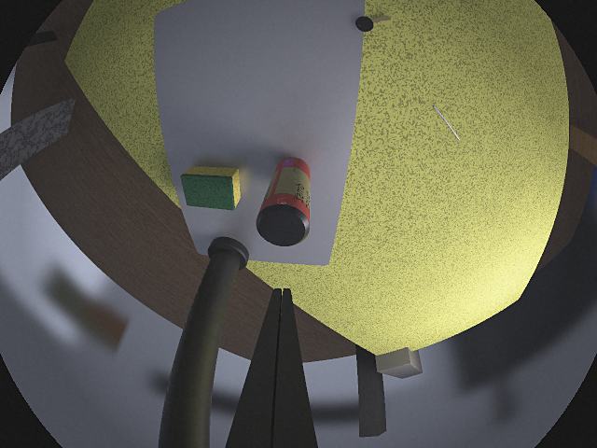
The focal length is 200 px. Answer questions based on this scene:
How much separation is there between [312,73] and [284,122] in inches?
3.10

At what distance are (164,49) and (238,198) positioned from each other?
280 millimetres

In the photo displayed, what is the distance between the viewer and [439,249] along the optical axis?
38.4cm

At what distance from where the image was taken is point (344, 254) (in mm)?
403

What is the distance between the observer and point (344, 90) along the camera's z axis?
218 millimetres

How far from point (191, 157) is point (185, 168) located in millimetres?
27

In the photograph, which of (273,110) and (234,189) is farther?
(234,189)

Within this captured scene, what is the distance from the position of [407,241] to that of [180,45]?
1.724 feet

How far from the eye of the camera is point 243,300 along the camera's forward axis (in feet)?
7.794

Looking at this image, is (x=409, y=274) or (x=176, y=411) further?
(x=409, y=274)

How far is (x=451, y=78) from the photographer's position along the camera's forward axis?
179 millimetres

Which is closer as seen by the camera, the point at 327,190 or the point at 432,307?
the point at 327,190

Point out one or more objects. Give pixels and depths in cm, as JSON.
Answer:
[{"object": "key", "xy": [368, 22], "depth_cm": 15.1}, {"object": "can", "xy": [286, 204], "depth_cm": 18.1}, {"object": "sponge", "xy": [212, 187], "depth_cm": 27.8}]

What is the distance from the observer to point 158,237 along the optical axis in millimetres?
1784

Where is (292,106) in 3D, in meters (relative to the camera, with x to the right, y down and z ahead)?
(-0.008, -0.155, 0.238)

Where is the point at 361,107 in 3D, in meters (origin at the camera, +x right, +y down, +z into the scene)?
(0.084, -0.156, 0.231)

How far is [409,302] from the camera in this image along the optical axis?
530 mm

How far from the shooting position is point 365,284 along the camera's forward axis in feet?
1.531
